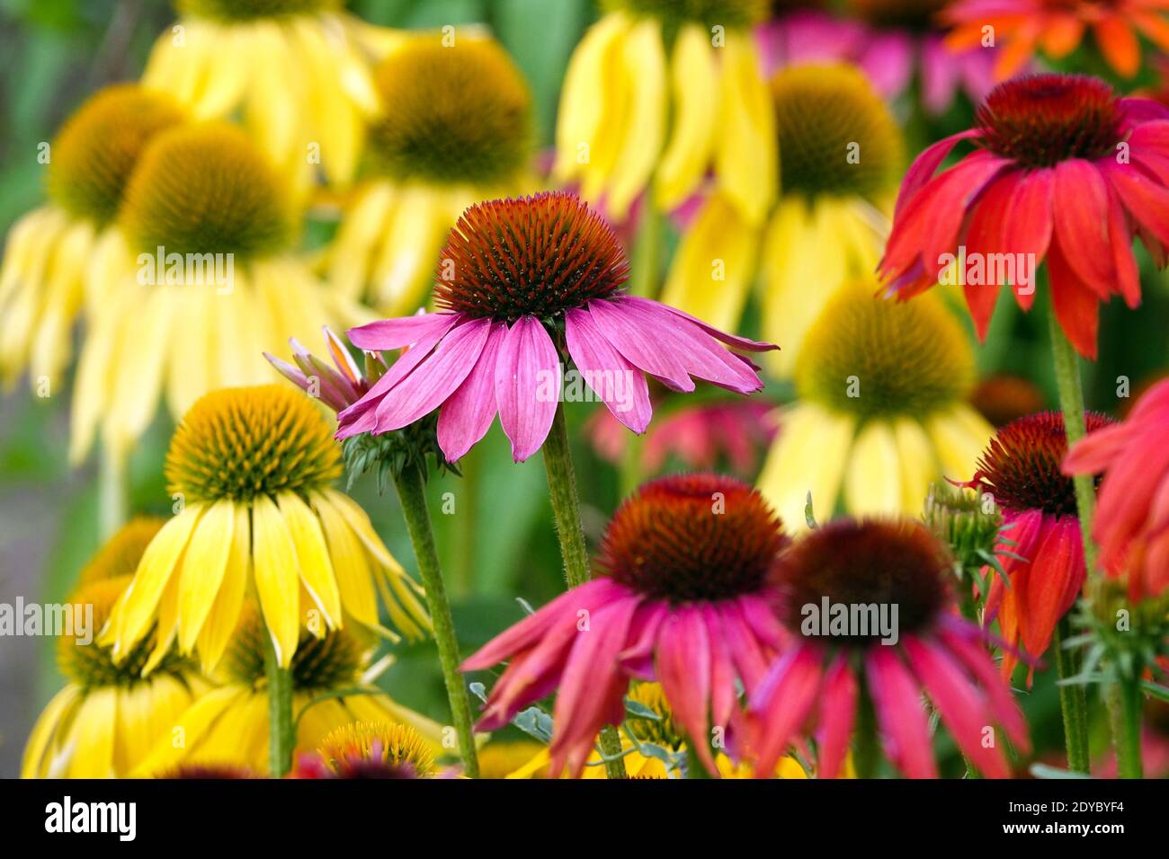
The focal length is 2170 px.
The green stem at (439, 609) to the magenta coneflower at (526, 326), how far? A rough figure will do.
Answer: 57 mm
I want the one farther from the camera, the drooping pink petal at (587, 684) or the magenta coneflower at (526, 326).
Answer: the magenta coneflower
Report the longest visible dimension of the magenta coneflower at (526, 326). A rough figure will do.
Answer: 81 mm
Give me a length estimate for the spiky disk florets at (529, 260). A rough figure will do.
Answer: 37 mm
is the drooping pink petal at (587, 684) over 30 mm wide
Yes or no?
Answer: no
